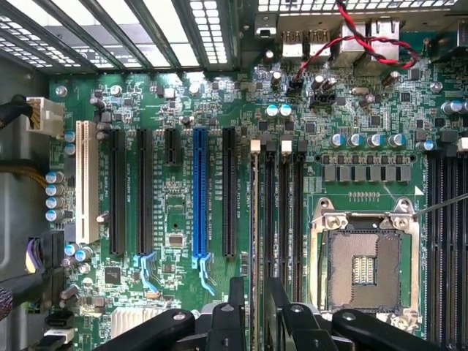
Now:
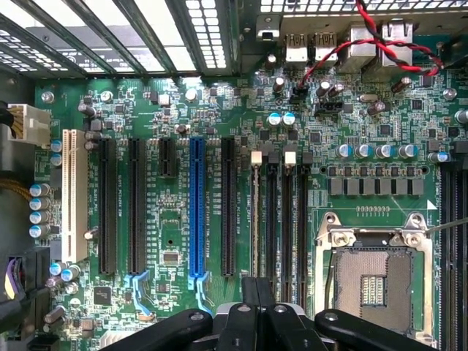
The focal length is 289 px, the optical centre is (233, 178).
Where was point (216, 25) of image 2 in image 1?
[218, 23]
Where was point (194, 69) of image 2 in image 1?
[197, 64]
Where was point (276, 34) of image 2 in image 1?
[273, 32]
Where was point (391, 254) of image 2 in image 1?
[381, 237]
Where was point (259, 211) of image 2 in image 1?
[258, 196]
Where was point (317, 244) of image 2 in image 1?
[312, 227]
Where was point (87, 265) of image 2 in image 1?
[98, 247]
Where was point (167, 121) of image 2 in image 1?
[172, 113]
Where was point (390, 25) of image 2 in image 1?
[379, 22]
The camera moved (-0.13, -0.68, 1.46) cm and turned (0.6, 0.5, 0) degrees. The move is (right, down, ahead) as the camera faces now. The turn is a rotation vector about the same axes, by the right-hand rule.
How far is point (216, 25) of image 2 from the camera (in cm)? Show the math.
Same point in image 1: (218, 23)
Lens distortion: small
Without the rotation = (218, 23) rotated by (-0.6, -0.5, 0) degrees = (216, 27)
Parallax in y = 27 − 25 = 2 px, too small to triangulate
Depth by eye ≈ 13.1 cm
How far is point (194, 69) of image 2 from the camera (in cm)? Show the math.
Same point in image 1: (197, 64)
Lens distortion: small
Without the rotation = (197, 64) rotated by (-0.6, -0.5, 0) degrees = (195, 67)
Parallax in y = 67 − 69 = -2 px, too small to triangulate
Depth by eye ≈ 18.4 cm
